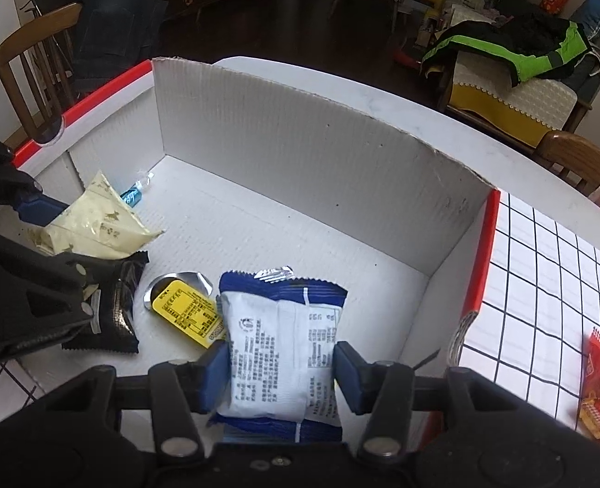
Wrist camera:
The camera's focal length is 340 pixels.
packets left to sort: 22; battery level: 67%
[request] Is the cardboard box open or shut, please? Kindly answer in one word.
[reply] Open
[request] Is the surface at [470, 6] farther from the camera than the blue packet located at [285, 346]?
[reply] Yep
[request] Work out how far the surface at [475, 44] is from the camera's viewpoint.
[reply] 124.4 cm
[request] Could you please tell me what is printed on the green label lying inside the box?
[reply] The label inside the box is yellow rather than green, and it carries small dark print.
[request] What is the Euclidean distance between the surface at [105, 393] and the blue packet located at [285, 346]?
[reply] 8.2 cm
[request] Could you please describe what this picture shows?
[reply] A gripper is reaching into a white-walled cardboard box holding several small wrapped packets, with a table and wooden chairs around it.
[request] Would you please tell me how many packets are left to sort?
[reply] 22 packets
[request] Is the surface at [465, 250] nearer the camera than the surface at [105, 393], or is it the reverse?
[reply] The surface at [105, 393]
